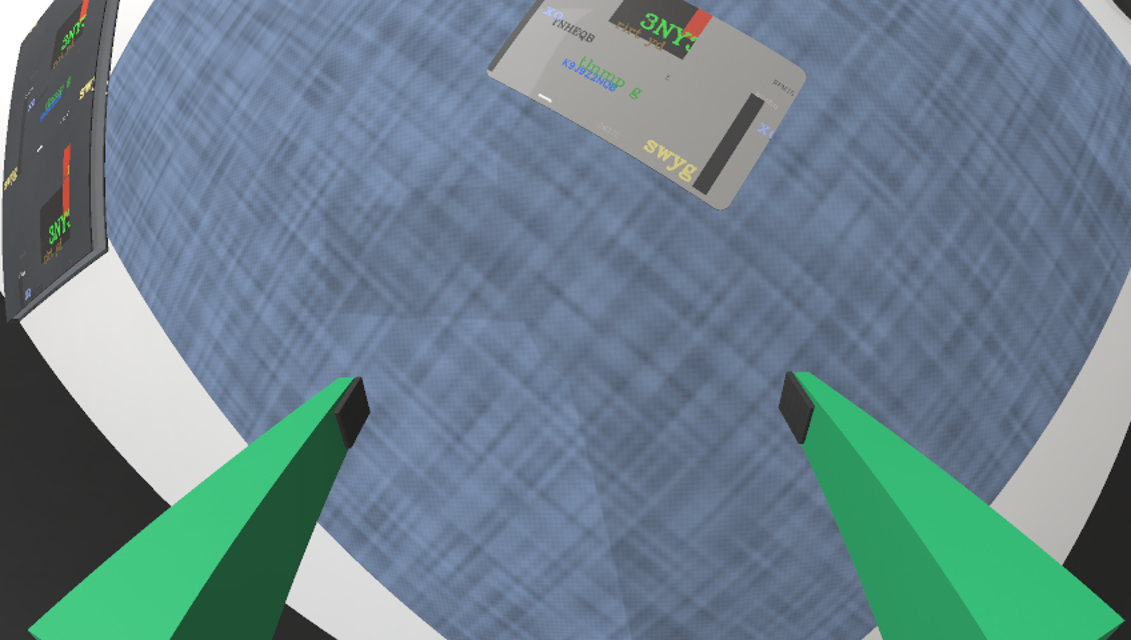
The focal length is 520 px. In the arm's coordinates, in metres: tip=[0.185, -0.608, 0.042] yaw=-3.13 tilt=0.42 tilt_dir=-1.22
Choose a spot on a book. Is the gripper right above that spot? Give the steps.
Book: at (56, 152)
Spot straight below the gripper: (591, 372)
Error right in the image: about -0.302 m
Error up in the image: about 0.115 m
Image right, in the arm's axes = (cos(yaw), sin(yaw)) = (cos(-3.13), sin(-3.13)) = (-1.000, -0.012)
Image up, in the arm's axes = (-sin(yaw), cos(yaw)) = (0.012, -1.000)
Move = error right * image right + error up * image up = -0.302 * (-1.000, -0.012) + 0.115 * (0.012, -1.000) = (0.303, -0.111) m
New position = tip + move = (0.185, -0.608) + (0.303, -0.111) = (0.488, -0.719) m
Length of the move = sqrt(0.303^2 + (-0.111)^2) = 0.323 m
Lined up (within 0.02 m)? 0.323 >= 0.02, so no
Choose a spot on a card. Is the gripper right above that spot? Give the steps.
Card: at (655, 84)
Spot straight below the gripper: (591, 372)
Error right in the image: about 0.021 m
Error up in the image: about 0.085 m
Image right, in the arm's axes = (cos(yaw), sin(yaw)) = (cos(-3.13), sin(-3.13)) = (-1.000, -0.012)
Image up, in the arm's axes = (-sin(yaw), cos(yaw)) = (0.012, -1.000)
Move = error right * image right + error up * image up = 0.021 * (-1.000, -0.012) + 0.085 * (0.012, -1.000) = (-0.020, -0.085) m
New position = tip + move = (0.185, -0.608) + (-0.020, -0.085) = (0.165, -0.693) m
Length of the move = sqrt((-0.020)^2 + (-0.085)^2) = 0.087 m
Lined up (within 0.02 m)? 0.087 >= 0.02, so no
